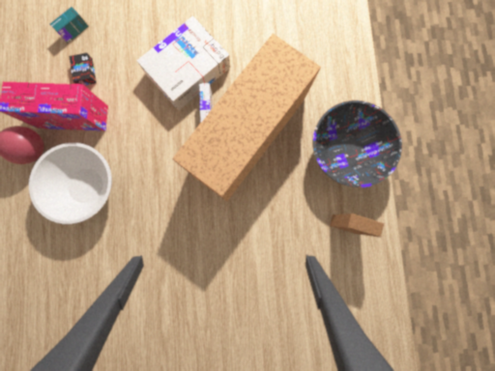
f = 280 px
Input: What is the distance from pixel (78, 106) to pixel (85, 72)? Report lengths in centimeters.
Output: 11.7 cm
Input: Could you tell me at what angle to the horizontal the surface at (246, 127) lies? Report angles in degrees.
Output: 0 deg
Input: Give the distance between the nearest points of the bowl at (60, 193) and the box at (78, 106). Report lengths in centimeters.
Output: 3.8 cm
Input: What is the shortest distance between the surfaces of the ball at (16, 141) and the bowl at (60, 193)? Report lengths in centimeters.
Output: 2.4 cm
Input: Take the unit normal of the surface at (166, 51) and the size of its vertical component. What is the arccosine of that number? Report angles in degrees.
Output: 0 deg
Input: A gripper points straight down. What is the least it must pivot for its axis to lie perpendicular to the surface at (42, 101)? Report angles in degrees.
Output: 0 deg
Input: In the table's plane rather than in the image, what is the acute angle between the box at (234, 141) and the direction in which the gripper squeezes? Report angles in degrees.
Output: 53 deg
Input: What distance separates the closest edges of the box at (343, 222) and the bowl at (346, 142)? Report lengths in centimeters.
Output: 4.7 cm
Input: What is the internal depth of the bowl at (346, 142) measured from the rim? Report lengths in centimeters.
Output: 5.6 cm
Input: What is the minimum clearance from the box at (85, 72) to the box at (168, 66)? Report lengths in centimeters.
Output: 9.3 cm
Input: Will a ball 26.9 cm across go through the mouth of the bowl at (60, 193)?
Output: no
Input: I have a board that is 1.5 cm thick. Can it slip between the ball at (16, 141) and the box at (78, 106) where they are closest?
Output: no
